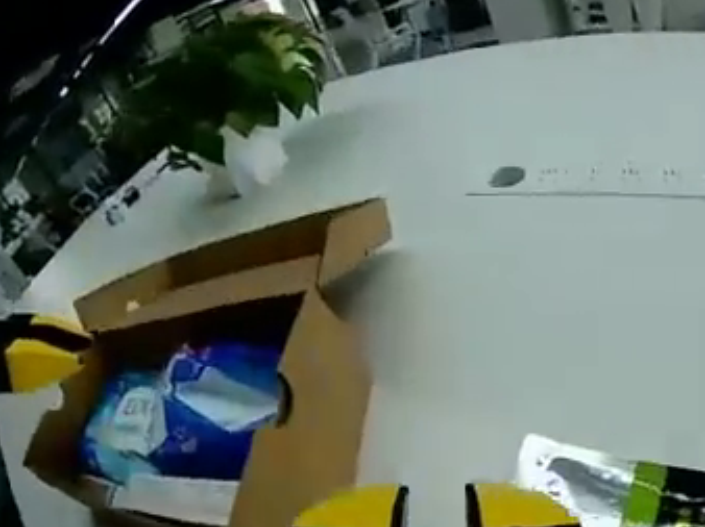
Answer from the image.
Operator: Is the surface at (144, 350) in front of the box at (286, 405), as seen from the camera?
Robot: No
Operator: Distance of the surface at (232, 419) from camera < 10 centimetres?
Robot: No
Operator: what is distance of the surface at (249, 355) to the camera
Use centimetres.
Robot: I'd estimate 28 centimetres.
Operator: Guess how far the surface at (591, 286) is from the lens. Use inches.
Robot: 11 inches or so.
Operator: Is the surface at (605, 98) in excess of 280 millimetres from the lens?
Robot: Yes
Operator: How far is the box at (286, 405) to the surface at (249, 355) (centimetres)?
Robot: I'd say 8 centimetres.
